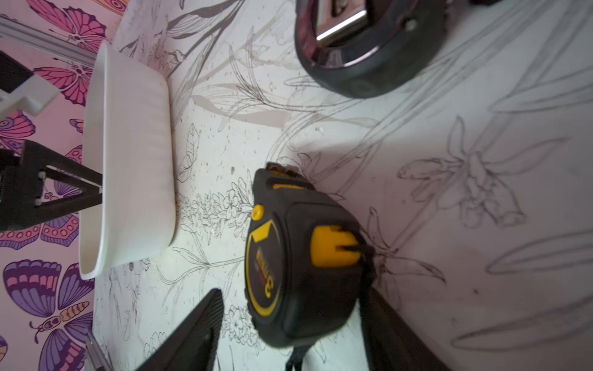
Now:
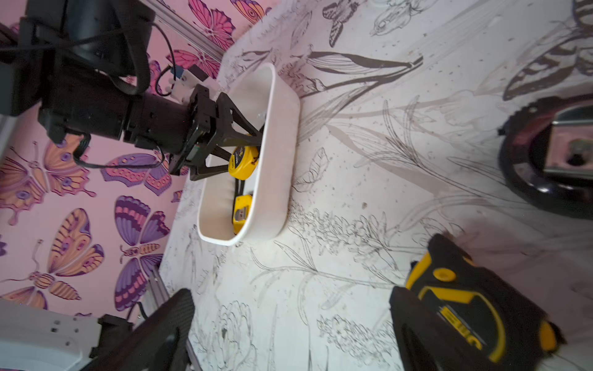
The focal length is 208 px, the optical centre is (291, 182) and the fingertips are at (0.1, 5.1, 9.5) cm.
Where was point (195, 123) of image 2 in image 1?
out of view
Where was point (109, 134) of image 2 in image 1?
out of view
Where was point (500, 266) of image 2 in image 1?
[343, 181]
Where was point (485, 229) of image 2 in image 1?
[324, 146]
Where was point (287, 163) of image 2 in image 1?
[160, 154]
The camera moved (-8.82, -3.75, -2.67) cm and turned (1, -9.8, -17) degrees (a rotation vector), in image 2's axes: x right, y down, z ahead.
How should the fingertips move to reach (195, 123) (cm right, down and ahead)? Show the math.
Match in image 1: out of view, so can't triangulate
Estimated depth ≈ 21.6 cm
Right of the camera ≈ -9.9 cm
Down from the camera ≈ -5.7 cm
From the fingertips = (right, down, depth) - fingertips = (-9.9, -5.7, 21.6) - (0.1, 5.1, 9.5) = (-10.0, -10.8, 12.1) cm
Between the fingers? no
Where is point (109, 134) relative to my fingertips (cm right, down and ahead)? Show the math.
Match in image 1: out of view, so can't triangulate
Estimated depth ≈ 20.1 cm
Right of the camera ≈ -17.6 cm
Down from the camera ≈ -4.3 cm
From the fingertips = (right, down, depth) - fingertips = (-17.6, -4.3, 20.1) - (0.1, 5.1, 9.5) = (-17.7, -9.4, 10.6) cm
Between the fingers? no
